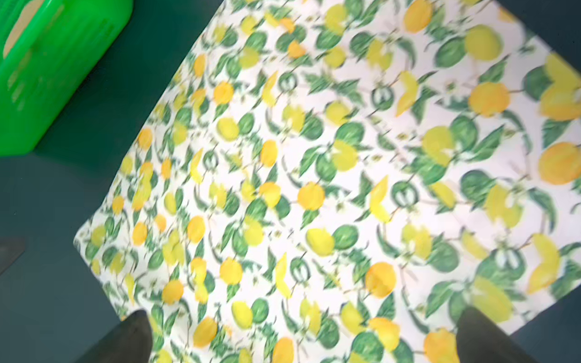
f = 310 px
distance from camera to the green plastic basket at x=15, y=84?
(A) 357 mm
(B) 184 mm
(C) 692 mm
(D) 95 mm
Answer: A
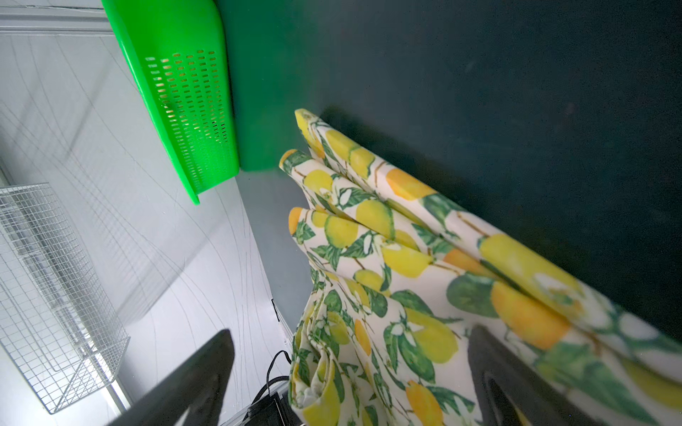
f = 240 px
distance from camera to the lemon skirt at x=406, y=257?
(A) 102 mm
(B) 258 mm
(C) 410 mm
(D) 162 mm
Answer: A
